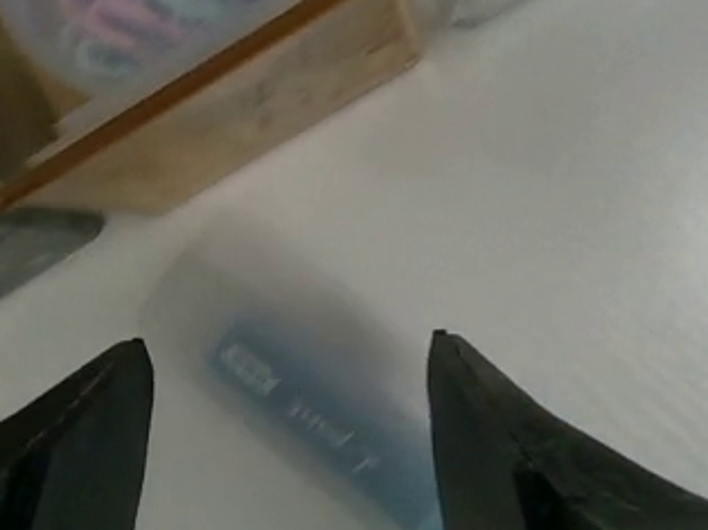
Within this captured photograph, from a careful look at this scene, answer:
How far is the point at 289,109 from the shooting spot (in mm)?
172

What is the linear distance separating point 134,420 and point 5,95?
0.058 m

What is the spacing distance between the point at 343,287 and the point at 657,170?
0.222ft

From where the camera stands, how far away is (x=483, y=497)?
94 millimetres

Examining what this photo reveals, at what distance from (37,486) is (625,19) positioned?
0.481 ft

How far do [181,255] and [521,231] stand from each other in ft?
0.242

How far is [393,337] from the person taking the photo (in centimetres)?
18.8

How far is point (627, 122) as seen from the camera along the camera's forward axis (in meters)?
0.180

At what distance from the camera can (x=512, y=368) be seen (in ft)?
0.600

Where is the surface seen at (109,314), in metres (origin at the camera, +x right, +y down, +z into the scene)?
(-0.055, 0.011, 0.199)

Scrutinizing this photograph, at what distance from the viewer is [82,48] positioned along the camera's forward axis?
0.140 meters

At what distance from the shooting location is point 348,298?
19.0cm

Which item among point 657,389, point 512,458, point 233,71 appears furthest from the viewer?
point 657,389

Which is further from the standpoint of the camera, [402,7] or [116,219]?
[116,219]

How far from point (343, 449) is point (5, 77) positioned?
0.308 feet

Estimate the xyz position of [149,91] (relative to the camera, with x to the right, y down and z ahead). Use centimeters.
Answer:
(-3.1, -2.6, 13.2)

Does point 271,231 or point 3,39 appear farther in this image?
point 271,231

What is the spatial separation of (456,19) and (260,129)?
0.150 feet

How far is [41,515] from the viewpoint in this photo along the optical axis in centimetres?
8.6

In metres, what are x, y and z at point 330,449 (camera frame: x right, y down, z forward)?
(-0.005, 0.037, 0.178)

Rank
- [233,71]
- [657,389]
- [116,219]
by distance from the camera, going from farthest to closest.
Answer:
[116,219]
[657,389]
[233,71]

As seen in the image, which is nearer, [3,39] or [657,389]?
[3,39]

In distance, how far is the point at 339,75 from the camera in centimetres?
16.7
